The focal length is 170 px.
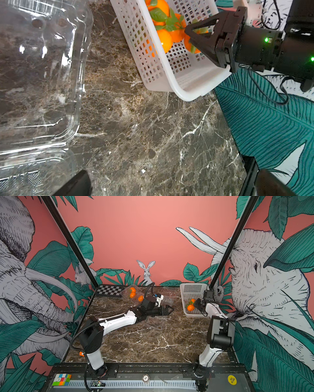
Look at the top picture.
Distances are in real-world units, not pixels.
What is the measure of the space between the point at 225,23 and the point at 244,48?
0.04 metres

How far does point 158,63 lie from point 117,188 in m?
0.18

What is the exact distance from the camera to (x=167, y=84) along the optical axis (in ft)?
0.87

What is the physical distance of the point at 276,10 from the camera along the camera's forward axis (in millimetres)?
402

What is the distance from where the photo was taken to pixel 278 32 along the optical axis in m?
0.21

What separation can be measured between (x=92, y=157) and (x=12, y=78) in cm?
13.3

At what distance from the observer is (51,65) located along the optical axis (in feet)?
0.80

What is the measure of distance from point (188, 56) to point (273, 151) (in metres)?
0.40

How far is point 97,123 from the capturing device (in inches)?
10.58

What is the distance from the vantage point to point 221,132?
48.5 cm

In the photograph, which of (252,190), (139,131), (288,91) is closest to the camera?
(139,131)

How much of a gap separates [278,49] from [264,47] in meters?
0.02

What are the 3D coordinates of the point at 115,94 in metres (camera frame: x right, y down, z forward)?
(-0.069, -0.007, 0.297)

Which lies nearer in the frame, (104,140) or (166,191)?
(104,140)

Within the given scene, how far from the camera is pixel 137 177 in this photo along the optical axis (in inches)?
11.51

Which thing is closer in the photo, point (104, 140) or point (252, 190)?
point (104, 140)

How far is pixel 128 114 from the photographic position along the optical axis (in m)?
0.31

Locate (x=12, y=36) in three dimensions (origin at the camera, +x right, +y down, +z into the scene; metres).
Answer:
(-0.179, -0.073, 0.224)

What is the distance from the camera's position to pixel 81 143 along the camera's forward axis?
0.25 meters

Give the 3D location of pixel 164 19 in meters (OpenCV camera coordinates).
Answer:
(0.016, -0.146, 0.323)

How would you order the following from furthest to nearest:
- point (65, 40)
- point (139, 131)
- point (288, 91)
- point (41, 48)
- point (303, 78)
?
point (288, 91) → point (139, 131) → point (65, 40) → point (41, 48) → point (303, 78)

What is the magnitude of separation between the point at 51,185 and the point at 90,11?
25.1cm

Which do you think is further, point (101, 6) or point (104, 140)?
point (101, 6)
